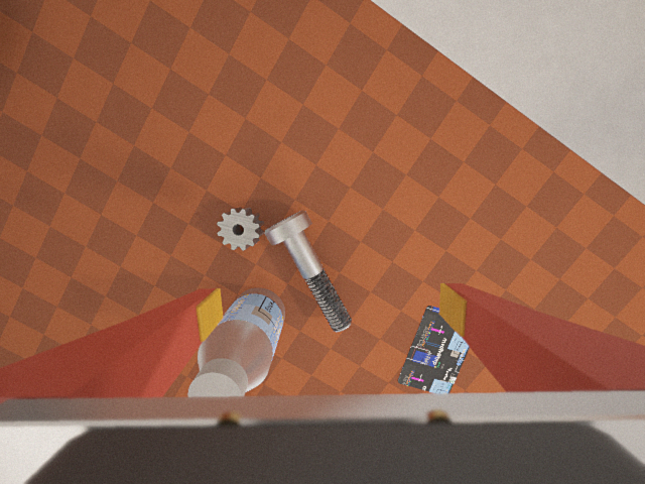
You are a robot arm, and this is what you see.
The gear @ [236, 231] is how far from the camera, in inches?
9.0

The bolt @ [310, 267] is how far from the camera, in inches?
8.5

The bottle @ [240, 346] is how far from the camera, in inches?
6.7

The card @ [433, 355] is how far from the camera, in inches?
10.3

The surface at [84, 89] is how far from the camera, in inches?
8.6

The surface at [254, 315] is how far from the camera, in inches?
7.9

